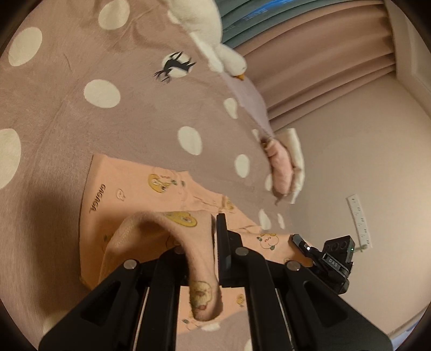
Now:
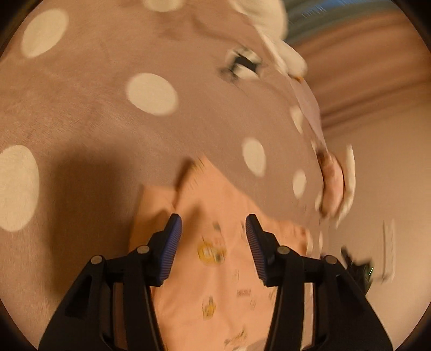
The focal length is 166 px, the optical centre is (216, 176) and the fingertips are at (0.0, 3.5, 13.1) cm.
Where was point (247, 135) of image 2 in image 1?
[181, 123]
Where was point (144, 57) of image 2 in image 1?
[97, 66]
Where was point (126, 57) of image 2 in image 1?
[83, 67]
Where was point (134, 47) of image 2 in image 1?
[89, 59]
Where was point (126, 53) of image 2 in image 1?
[83, 64]
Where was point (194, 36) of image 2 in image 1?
[135, 47]
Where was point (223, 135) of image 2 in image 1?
[159, 123]
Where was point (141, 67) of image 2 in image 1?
[94, 75]
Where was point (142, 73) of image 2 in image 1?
[94, 79]
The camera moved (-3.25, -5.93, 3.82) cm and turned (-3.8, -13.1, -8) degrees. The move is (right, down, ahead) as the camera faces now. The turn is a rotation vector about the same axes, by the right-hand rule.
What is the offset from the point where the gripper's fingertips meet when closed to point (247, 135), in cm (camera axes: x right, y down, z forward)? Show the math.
Same point in image 1: (181, 123)
Lens distortion: too large to triangulate
Depth ≈ 26.6 cm
Right of the camera ≈ 5.2 cm
Down from the camera ≈ -6.8 cm
From the fingertips = (right, down, depth) - fingertips = (5.2, -6.8, 26.6) - (0.0, 3.5, 13.1) = (5.2, -10.3, 13.5) cm
Between the fingers? no
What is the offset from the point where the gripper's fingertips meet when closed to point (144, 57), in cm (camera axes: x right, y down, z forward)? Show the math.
Same point in image 1: (97, 66)
Lens distortion: too large to triangulate
Depth ≈ 15.1 cm
Right of the camera ≈ -8.8 cm
Down from the camera ≈ -14.7 cm
From the fingertips = (right, down, depth) - fingertips = (-8.8, -14.7, 15.1) - (0.0, 3.5, 13.1) = (-8.8, -18.2, 2.0) cm
Between the fingers? no
